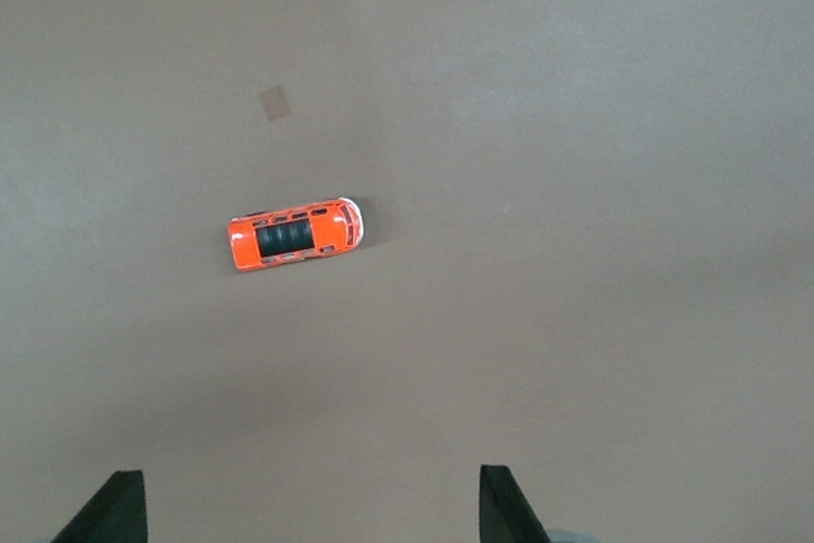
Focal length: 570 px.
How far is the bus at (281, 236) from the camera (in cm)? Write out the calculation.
Physical size ≈ 12.3 cm
Endpoints: (231, 246), (363, 221)
Size in the image = √((363 - 231)² + (246 - 221)²) = 134 px
Depth = focal length · physical size / size in the image = 570 · 12.3 / 134 = 52.3 cm
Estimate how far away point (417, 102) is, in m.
0.536
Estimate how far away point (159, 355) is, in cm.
58.6
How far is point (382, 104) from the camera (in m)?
0.538
